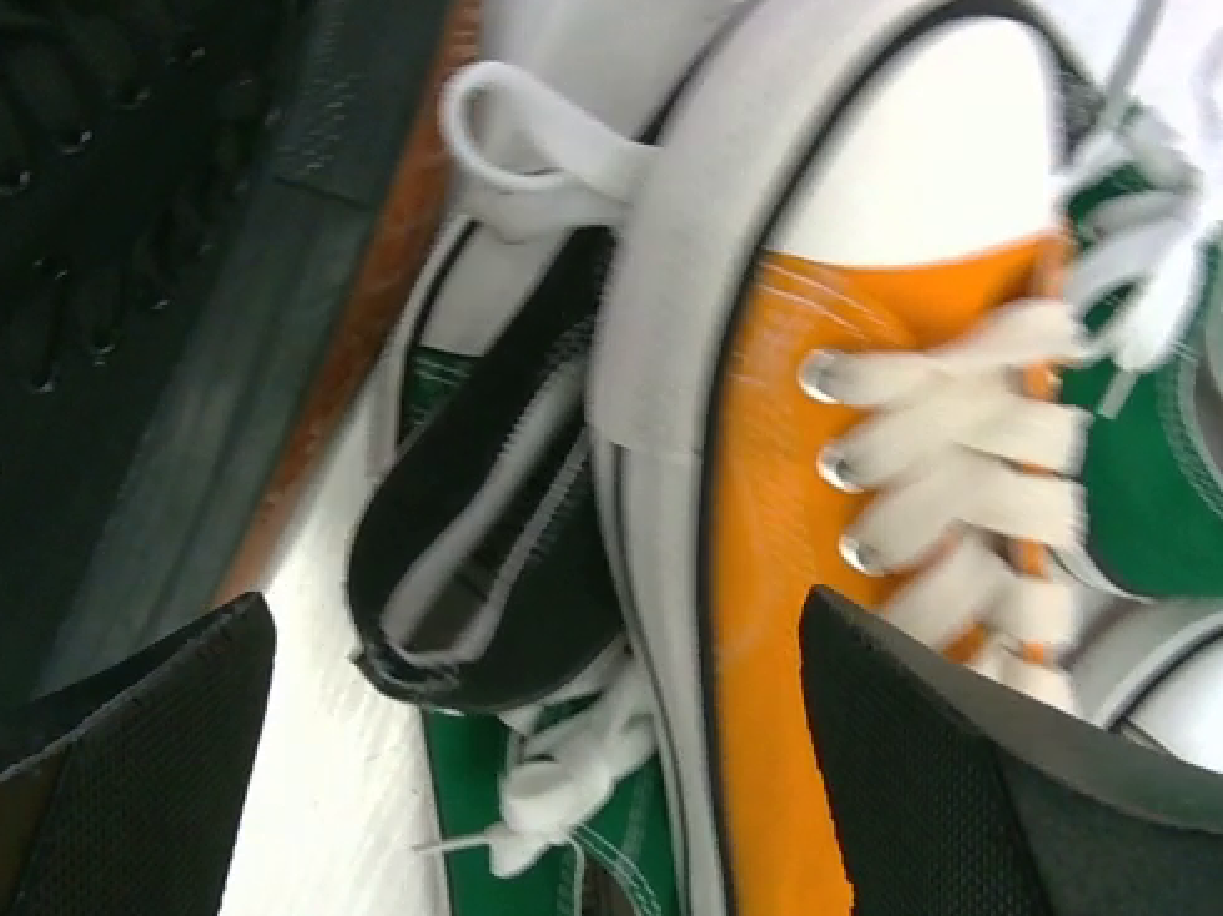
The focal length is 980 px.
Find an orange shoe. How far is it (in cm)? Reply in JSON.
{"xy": [832, 333], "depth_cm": 15.7}
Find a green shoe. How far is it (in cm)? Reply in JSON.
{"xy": [1204, 502], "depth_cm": 26.3}
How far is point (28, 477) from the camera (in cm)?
21.5
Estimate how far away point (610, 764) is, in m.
0.230
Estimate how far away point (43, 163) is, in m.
0.213
